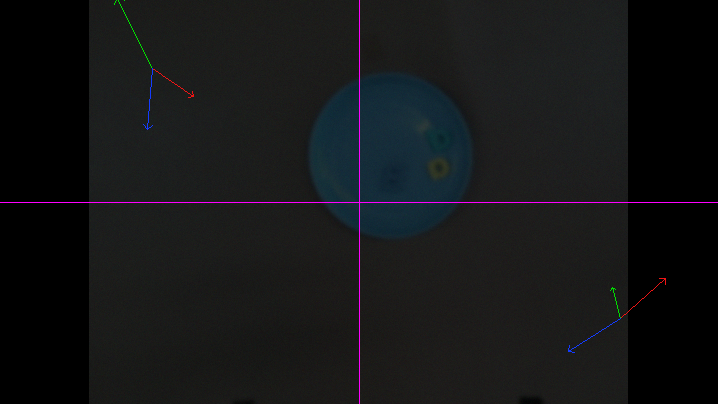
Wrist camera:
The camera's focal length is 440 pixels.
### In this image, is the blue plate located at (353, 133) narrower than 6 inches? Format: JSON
{"value": false}

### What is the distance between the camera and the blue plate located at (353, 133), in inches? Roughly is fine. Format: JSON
{"value_in": 22}

